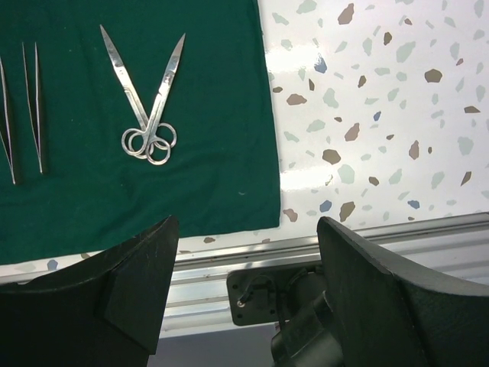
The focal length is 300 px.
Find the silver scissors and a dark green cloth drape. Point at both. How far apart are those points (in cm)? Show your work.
Silver scissors: at (148, 125), depth: about 31.9 cm
Dark green cloth drape: at (99, 195), depth: about 33.4 cm
Difference in the image plane: about 9.5 cm
Depth difference = 33.4 - 31.9 = 1.5 cm
Distance = sqrt(difference in the image plane^2 + depth difference^2) = sqrt(9.5^2 + 1.5^2) = 9.6 cm
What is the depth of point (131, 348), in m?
0.091
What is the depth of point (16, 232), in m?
0.340
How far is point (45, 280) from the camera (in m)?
0.074
